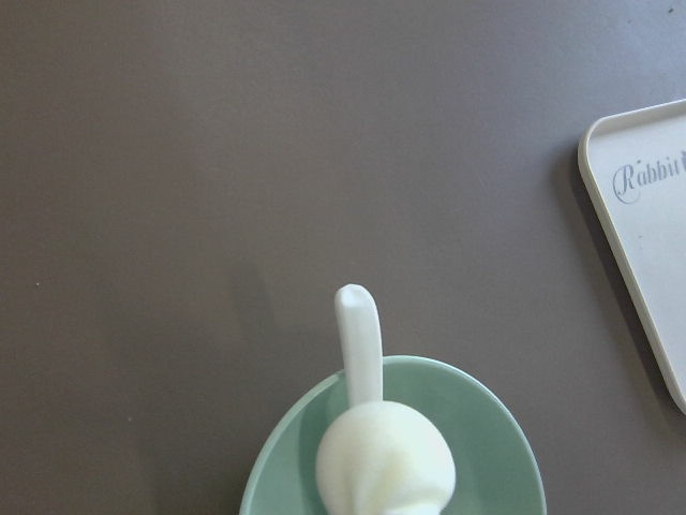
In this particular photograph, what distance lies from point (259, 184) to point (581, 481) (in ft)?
0.834

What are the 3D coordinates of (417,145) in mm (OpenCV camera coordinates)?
(46, -71, 310)

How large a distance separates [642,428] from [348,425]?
22.4cm

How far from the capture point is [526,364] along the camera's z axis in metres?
0.299

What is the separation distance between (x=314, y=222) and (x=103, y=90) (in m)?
0.128

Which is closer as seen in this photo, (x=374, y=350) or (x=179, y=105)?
(x=374, y=350)

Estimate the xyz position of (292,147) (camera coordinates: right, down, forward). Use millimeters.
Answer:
(-29, -64, 283)

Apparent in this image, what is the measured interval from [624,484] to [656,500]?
2.6 cm

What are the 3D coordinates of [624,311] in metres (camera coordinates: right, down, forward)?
(0.187, 0.034, 0.331)

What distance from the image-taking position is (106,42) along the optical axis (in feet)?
0.862

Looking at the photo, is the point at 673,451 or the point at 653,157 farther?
the point at 653,157

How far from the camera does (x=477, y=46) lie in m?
0.343

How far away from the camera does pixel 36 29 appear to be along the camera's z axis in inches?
9.97

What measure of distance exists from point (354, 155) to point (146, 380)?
0.543ft

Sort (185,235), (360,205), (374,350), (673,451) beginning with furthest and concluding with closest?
(673,451), (360,205), (185,235), (374,350)

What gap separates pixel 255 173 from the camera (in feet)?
0.894

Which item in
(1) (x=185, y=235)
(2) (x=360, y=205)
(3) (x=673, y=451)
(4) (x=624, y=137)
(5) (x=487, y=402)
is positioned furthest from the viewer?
(4) (x=624, y=137)

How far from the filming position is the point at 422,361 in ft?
0.712

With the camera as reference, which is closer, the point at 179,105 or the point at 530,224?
the point at 179,105

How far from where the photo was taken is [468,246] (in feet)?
1.000

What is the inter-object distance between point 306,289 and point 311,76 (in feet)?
0.420

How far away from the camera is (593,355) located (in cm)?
31.6

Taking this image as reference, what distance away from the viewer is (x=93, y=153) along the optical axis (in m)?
0.248
